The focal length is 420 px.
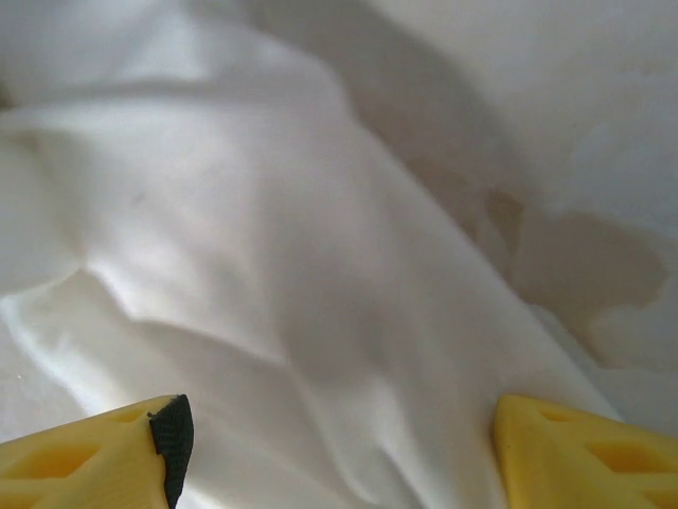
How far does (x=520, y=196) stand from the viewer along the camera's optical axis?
0.091 meters

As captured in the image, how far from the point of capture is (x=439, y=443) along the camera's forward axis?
9.9 cm

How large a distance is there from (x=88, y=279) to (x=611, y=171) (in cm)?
16.8

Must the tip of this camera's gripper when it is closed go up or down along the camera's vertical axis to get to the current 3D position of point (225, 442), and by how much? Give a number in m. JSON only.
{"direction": "down", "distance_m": 0.023}

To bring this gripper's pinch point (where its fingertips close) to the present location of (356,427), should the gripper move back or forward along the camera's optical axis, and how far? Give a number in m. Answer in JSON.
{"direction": "forward", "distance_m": 0.018}

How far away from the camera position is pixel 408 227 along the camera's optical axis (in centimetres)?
9.9

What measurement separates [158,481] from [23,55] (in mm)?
166

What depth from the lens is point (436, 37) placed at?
9.3 centimetres

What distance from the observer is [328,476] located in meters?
0.118

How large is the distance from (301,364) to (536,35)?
0.097m

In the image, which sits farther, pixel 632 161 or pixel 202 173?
pixel 202 173

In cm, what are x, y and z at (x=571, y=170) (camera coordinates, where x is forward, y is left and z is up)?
(8.6, -4.8, 1.9)

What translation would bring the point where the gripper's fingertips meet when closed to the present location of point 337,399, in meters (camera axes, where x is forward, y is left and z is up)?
(0.021, 0.001, -0.003)

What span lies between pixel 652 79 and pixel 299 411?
114 millimetres

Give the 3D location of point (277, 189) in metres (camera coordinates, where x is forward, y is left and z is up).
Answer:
(0.113, 0.017, 0.019)

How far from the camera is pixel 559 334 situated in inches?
3.63

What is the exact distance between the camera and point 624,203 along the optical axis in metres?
0.083

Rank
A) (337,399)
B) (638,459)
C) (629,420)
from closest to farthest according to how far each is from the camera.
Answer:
(638,459) < (629,420) < (337,399)

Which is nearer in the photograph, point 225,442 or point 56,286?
point 225,442

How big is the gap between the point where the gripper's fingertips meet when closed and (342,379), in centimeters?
1.9

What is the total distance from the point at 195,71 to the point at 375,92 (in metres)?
0.056

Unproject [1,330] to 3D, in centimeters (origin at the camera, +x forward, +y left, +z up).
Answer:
(19.6, 16.1, -3.4)

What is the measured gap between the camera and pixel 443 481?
9.9 centimetres

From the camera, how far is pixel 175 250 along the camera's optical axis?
13.4 cm

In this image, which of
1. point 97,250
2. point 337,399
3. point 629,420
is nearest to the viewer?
point 629,420

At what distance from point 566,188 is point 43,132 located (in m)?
0.172
